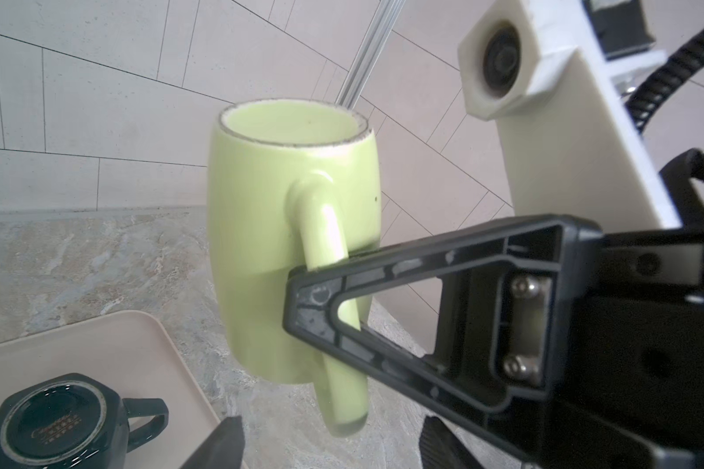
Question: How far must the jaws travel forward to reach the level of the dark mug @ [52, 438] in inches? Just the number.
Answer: 1.7

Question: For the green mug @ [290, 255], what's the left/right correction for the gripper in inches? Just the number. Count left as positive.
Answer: 0.6

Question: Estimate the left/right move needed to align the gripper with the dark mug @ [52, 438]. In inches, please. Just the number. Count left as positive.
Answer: 6.3

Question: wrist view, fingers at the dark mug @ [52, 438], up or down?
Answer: down

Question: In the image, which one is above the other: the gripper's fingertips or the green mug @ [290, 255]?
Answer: the green mug @ [290, 255]

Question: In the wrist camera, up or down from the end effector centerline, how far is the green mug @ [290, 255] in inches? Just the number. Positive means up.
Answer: 1.8

